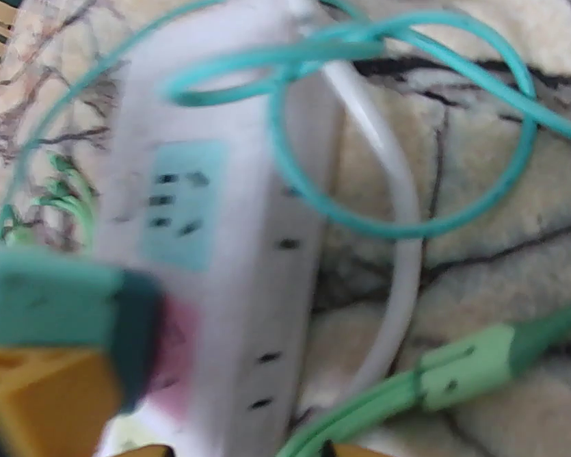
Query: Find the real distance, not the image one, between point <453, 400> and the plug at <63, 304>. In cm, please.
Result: 8.9 cm.
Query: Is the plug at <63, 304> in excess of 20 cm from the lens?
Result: Nope.
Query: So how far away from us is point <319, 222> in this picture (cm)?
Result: 12.3 cm.
